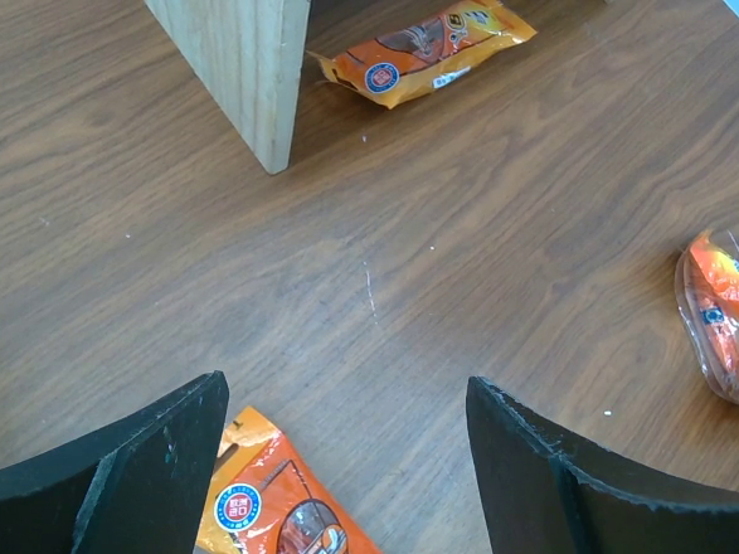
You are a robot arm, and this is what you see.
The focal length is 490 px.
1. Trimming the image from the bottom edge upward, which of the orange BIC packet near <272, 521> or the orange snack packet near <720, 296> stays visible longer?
the orange snack packet
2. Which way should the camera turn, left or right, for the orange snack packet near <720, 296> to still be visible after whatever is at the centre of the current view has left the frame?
right
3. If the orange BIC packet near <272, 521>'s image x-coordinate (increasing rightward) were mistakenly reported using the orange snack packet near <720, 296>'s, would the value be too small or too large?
too large
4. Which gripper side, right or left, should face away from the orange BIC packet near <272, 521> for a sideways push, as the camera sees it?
right
